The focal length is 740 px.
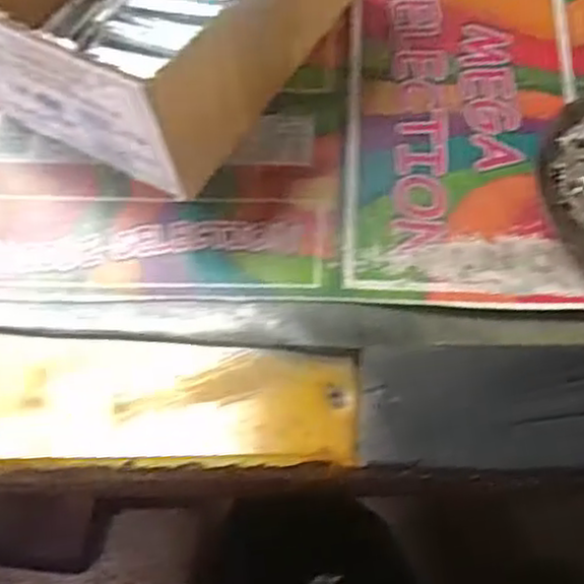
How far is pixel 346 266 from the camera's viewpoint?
1.043ft

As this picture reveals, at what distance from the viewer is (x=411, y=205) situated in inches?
13.20

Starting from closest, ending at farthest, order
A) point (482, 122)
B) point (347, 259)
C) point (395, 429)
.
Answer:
point (395, 429) < point (347, 259) < point (482, 122)

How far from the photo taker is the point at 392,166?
34.7 cm

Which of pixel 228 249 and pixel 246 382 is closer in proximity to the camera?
pixel 246 382

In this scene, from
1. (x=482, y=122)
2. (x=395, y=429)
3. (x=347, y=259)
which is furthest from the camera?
(x=482, y=122)

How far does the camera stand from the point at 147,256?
0.334m

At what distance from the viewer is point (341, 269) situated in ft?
1.042

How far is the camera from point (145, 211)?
0.347 m

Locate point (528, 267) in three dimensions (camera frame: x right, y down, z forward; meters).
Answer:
(0.102, -0.010, 0.312)

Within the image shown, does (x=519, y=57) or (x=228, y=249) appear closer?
(x=228, y=249)

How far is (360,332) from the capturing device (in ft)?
0.982

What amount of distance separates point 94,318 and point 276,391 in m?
0.085

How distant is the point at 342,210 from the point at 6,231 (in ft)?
0.488

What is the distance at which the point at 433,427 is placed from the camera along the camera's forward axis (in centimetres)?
27.9

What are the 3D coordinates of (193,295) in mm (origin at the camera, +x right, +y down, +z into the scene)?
(-41, 2, 321)

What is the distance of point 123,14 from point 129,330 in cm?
16.5

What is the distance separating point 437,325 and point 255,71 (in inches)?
5.51

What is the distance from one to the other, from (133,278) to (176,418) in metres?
0.070

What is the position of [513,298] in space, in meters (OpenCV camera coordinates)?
(0.093, 0.003, 0.304)

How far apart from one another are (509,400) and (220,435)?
115 mm

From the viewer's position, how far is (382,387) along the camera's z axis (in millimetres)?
285
